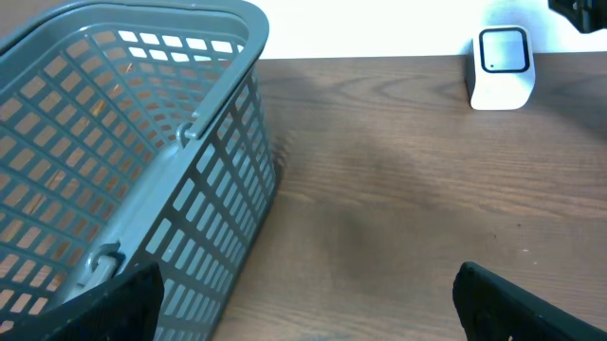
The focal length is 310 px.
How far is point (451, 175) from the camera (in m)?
0.48
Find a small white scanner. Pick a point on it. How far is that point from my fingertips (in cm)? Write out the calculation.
Where the fingertips would meet: at (302, 279), depth ~ 9.5 cm
Small white scanner: at (500, 67), depth ~ 49.2 cm
Forward = object depth - fingertip depth = 49.2 - 9.5 = 39.7 cm
Right of the fingertips ~ 31.4 cm
Down from the fingertips ~ -20.0 cm
Distance = sqrt(forward**2 + right**2 + down**2) = sqrt(39.7**2 + 31.4**2 + (-20.0)**2) = 54.4 cm
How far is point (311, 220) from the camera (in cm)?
47.3
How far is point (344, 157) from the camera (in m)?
0.52
